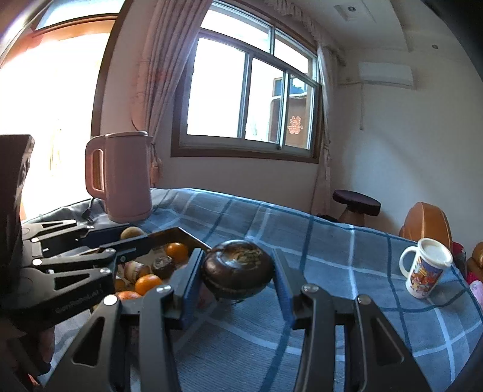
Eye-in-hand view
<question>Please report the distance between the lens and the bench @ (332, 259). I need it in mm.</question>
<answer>329 millimeters</answer>
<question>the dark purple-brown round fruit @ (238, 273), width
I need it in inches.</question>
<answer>1.6 inches</answer>
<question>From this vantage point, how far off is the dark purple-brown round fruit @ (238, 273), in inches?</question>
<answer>3.7 inches</answer>
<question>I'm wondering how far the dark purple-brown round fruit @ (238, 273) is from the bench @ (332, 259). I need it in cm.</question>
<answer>31.6 centimeters</answer>
